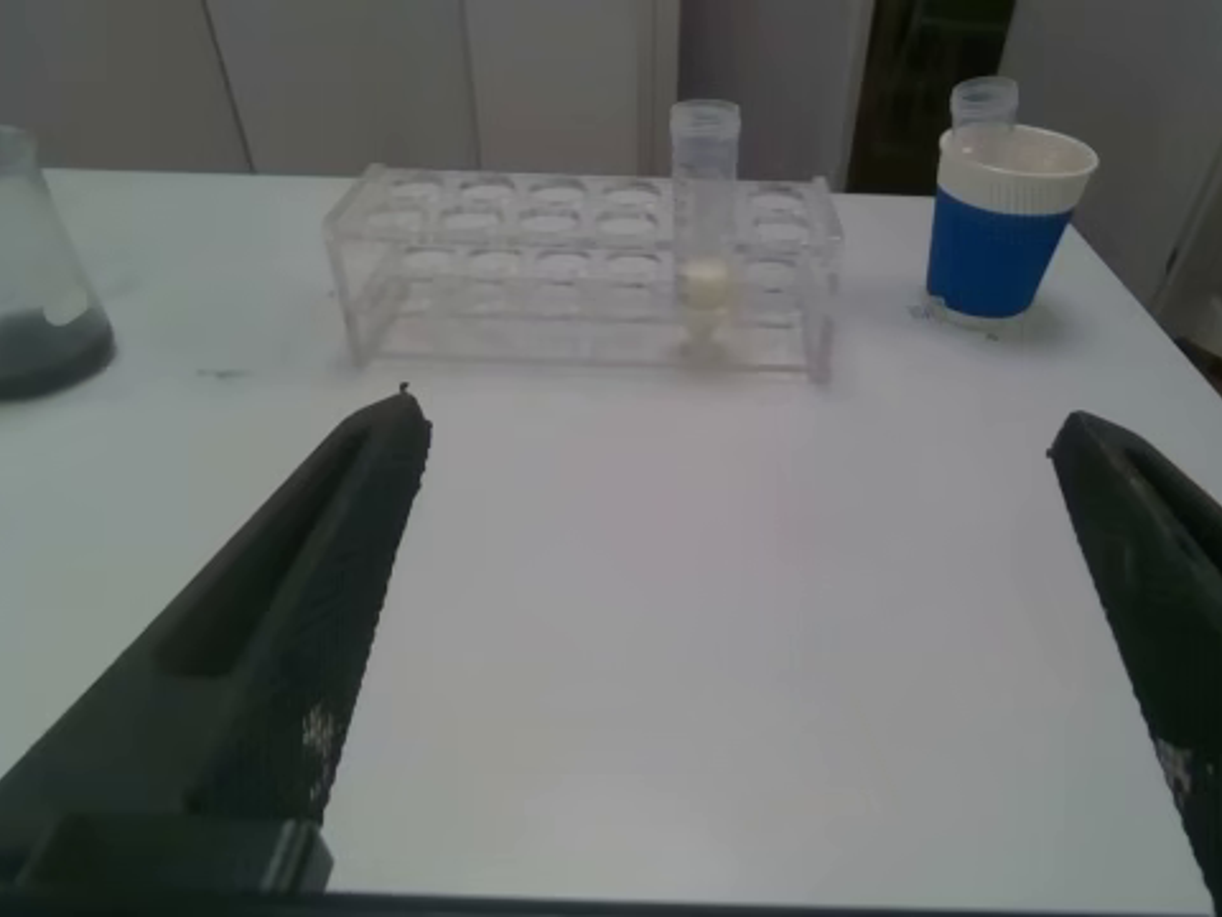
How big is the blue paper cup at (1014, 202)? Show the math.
Physical span: about 10.2 cm
Opposite edges: (1002, 323), (1022, 125)
Span in pixels = sqrt((1022 - 1002)^2 + (323 - 125)^2) = 199 px
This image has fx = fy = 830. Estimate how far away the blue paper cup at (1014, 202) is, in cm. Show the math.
Depth = focal length * physical span / span in pixels = 830 * 10.2 / 199 = 42.5 cm
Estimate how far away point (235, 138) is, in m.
1.378
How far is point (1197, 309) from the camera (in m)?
1.671
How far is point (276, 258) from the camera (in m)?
0.499
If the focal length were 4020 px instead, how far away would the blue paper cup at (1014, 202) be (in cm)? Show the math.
Depth = focal length * physical span / span in pixels = 4020 * 10.2 / 199 = 206.1 cm
